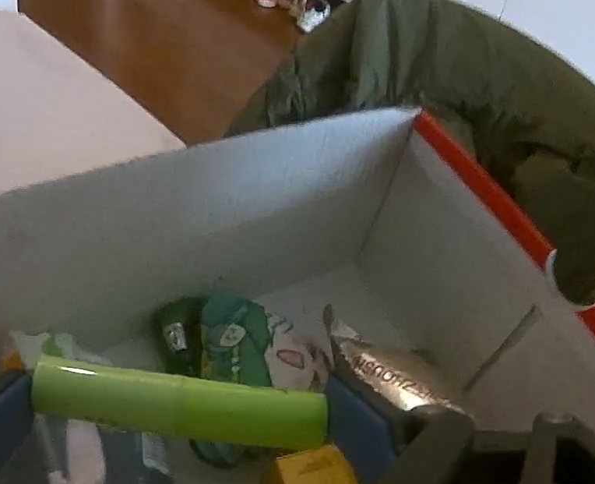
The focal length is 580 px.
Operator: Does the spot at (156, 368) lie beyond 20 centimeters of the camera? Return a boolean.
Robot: True
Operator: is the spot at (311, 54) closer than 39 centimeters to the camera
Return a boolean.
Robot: False
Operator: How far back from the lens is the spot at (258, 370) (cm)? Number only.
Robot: 23.0
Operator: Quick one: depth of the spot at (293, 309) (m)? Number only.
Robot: 0.306
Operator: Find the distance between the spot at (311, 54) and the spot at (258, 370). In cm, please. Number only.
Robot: 52.2
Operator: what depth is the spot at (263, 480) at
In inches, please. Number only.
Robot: 9.0
